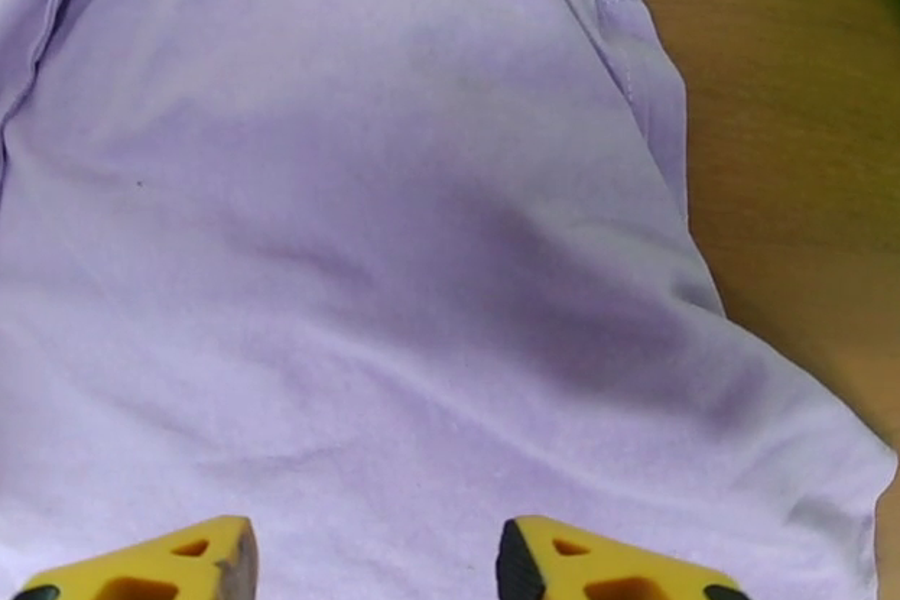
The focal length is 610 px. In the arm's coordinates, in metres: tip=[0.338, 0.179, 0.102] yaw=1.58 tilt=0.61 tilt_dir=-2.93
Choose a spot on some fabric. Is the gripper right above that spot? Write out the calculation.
Fabric: at (272, 201)
Going straight down, the gripper lands at: (447, 422)
Error right in the image ~ -0.055 m
Error up in the image ~ 0.069 m
Image right, in the arm's axes = (cos(yaw), sin(yaw)) = (cos(1.58), sin(1.58)) = (-0.009, 1.000)
Image up, in the arm's axes = (-sin(yaw), cos(yaw)) = (-1.000, -0.009)
Move = error right * image right + error up * image up = -0.055 * (-0.009, 1.000) + 0.069 * (-1.000, -0.009) = (-0.069, -0.056) m
Target = tip + move = (0.338, 0.179) + (-0.069, -0.056) = (0.269, 0.123) m
Length of the move = sqrt((-0.069)**2 + (-0.056)**2) = 0.089 m
Lined up (within 0.02 m)? 0.089 >= 0.02, so no
